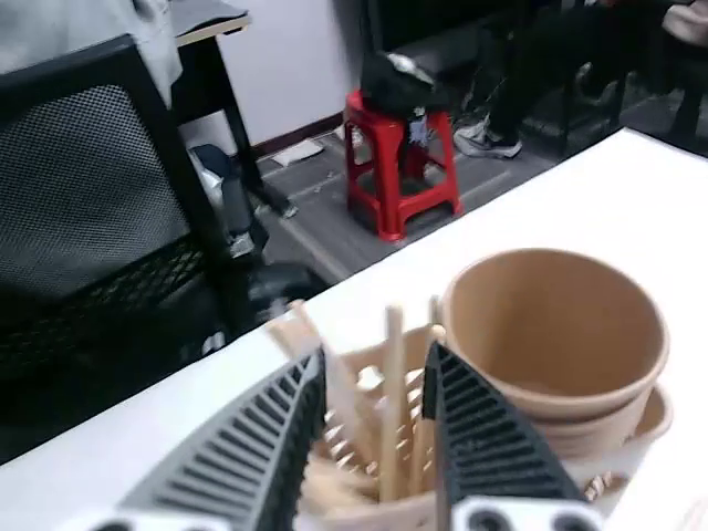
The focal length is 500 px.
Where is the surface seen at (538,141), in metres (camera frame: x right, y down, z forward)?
(0.608, -0.366, 1.568)

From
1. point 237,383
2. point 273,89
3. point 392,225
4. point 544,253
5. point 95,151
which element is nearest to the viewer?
point 544,253

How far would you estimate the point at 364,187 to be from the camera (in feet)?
4.886

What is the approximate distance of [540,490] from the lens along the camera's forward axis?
7.9 centimetres

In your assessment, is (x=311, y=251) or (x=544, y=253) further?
(x=311, y=251)

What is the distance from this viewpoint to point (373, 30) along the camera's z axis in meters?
1.445

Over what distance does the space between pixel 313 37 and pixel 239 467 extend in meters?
1.782

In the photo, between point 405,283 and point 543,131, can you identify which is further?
point 543,131

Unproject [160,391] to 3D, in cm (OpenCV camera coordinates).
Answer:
(-13.1, 9.5, 36.4)

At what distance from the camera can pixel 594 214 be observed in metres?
0.444

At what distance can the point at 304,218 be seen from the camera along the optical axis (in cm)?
144.5

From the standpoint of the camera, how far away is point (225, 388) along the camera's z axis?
360 millimetres

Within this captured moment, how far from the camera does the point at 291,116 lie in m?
1.815

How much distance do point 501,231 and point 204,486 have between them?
0.398 meters

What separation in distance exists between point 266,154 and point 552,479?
175.9cm

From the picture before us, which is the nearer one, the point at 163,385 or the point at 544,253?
the point at 544,253

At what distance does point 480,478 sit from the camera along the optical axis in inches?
3.25

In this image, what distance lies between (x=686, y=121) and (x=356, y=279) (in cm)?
130.3

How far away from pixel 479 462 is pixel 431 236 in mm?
370

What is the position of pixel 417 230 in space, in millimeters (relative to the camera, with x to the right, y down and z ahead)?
(203, -76, 1353)

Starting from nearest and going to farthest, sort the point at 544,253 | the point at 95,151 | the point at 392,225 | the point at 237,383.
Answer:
the point at 544,253 < the point at 237,383 < the point at 95,151 < the point at 392,225

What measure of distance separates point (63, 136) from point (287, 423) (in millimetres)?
507

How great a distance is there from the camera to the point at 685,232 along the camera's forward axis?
41.9cm
